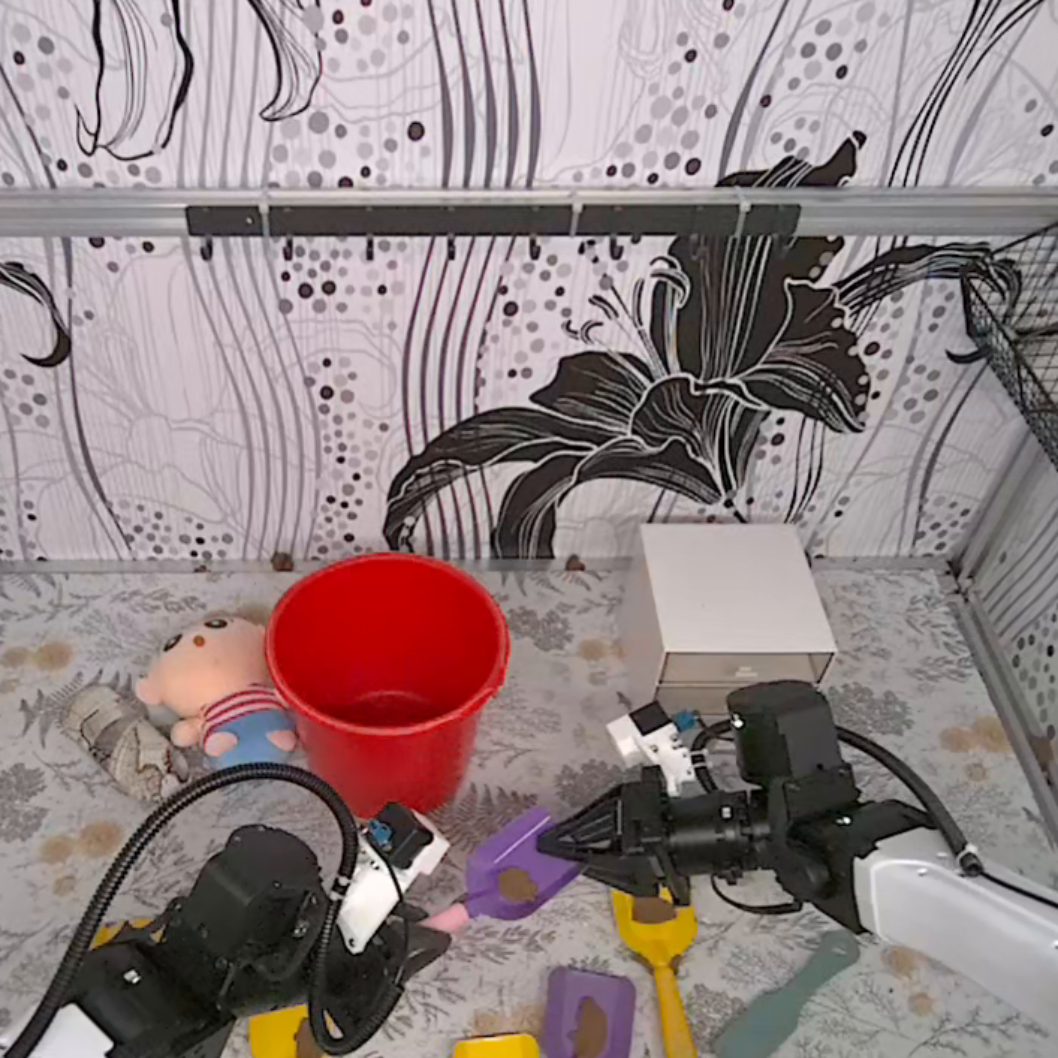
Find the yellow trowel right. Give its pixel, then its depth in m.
(662, 945), 0.941 m
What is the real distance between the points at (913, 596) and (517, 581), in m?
0.440
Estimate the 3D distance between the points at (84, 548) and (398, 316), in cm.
46.2
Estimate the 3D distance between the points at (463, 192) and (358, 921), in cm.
63.2
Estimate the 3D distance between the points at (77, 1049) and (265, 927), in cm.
11.9
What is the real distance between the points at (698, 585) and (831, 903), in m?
0.410
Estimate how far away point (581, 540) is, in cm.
125.1
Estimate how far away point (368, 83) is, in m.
0.872
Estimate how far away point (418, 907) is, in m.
0.789
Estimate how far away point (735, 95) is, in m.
0.883
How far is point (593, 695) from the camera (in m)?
1.121
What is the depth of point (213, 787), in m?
0.606
